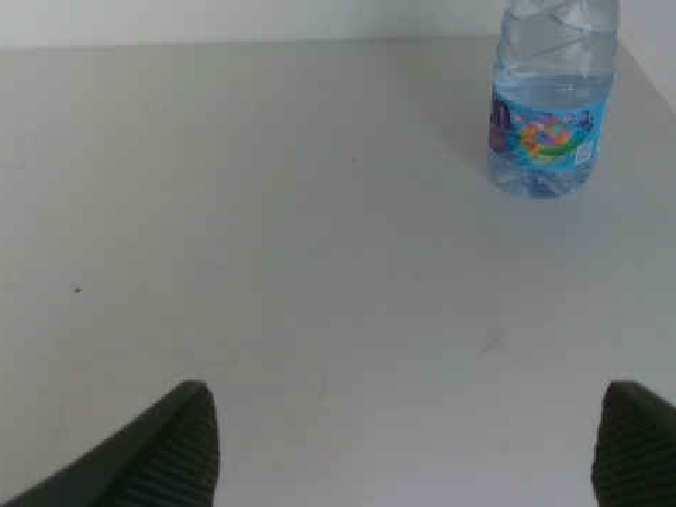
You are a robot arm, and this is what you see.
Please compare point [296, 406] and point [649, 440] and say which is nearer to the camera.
Going with point [649, 440].

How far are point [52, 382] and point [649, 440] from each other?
Approximately 27.5 centimetres.

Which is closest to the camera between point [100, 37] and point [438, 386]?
Point [438, 386] is nearer the lens.

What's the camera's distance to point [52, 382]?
Somewhere near 30.2 centimetres.

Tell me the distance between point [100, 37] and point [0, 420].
Just about 43.9 centimetres.

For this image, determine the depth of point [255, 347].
Estimated at 31.0 centimetres.

